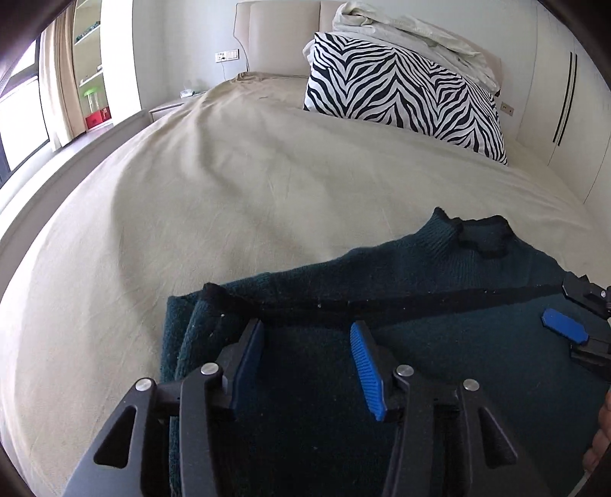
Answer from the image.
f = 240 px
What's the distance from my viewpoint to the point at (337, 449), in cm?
8.0 cm
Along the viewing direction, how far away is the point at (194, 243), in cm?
16.5 cm
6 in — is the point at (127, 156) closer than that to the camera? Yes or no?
no
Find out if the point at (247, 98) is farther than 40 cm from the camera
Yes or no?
yes
